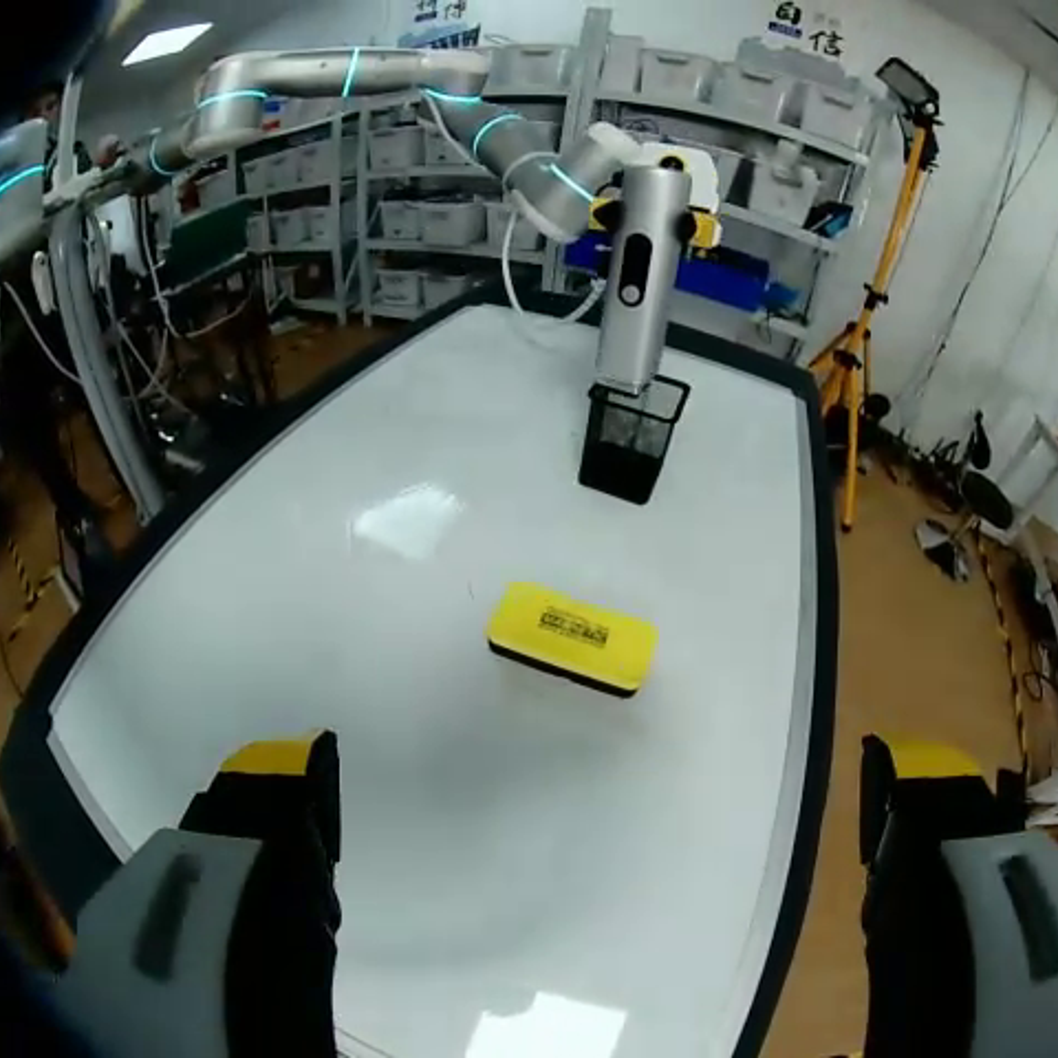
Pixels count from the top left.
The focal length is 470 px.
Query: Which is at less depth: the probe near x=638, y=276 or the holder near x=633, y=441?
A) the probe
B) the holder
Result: A
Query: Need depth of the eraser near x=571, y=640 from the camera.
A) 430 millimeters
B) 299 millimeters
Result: B
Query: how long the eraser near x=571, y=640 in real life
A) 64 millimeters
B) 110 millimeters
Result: B
